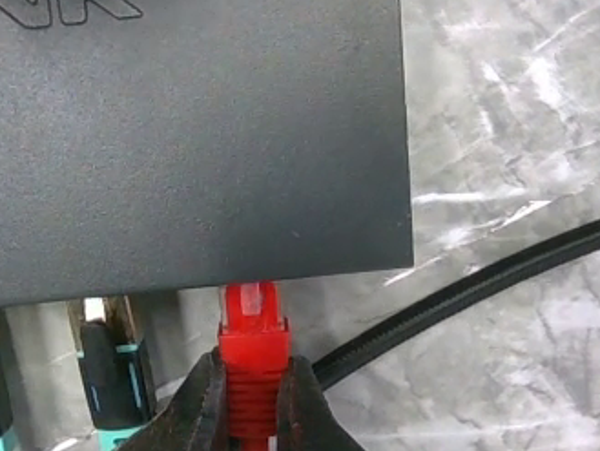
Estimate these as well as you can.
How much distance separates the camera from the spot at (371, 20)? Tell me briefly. The camera is separated from the spot at (371, 20) by 4.8 inches.
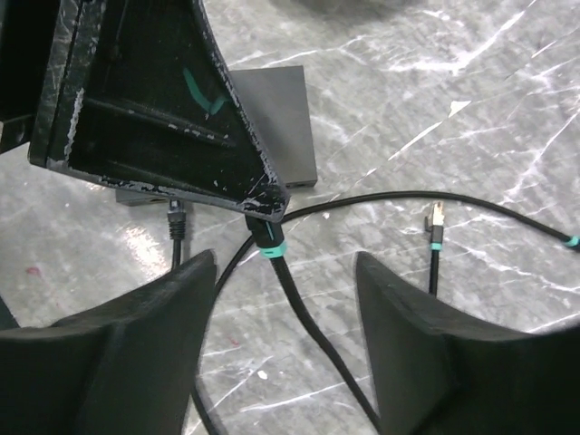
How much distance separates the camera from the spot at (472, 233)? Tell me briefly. The camera is separated from the spot at (472, 233) by 12.5 inches.
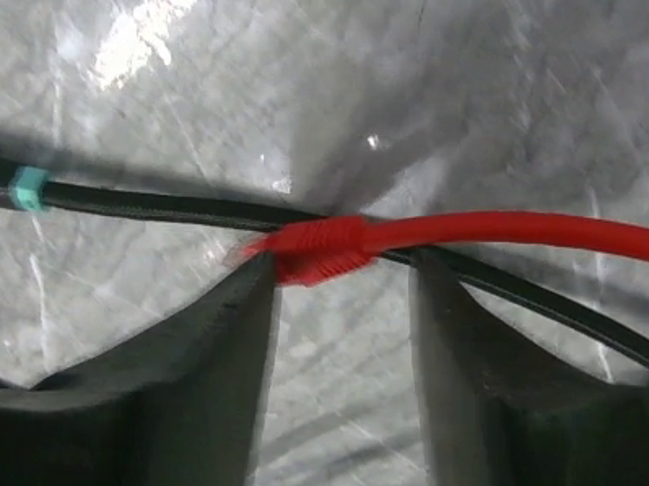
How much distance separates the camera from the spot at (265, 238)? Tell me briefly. The camera is separated from the spot at (265, 238) by 6.3 inches.
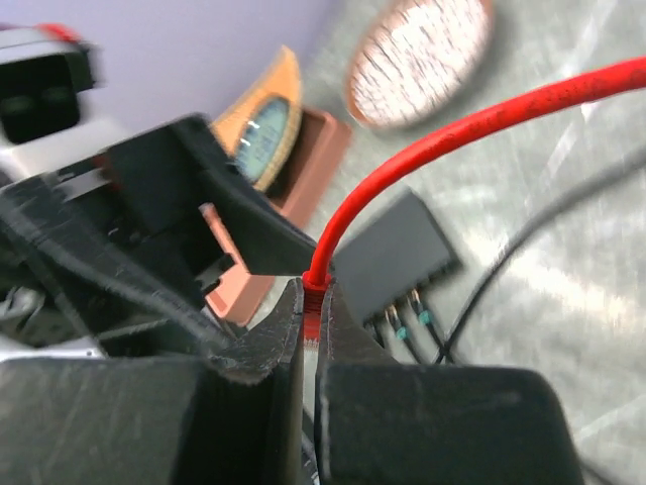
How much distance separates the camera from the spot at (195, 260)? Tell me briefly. The camera is separated from the spot at (195, 260) by 9.2 inches.
